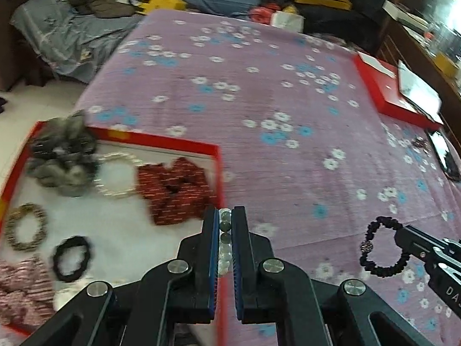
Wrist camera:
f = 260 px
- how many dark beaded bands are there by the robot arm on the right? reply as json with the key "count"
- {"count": 1}
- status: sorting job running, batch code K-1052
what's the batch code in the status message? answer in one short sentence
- the batch code is K-1052.
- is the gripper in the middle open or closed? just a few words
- nearly closed, around pale beads
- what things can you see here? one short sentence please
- there are scrunchies and hair ties in a red-rimmed tray, another red box, a phone, a beaded band and a black gripper on and around a flowered cloth.
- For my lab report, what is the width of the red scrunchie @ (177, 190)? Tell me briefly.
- Around 0.079 metres across.
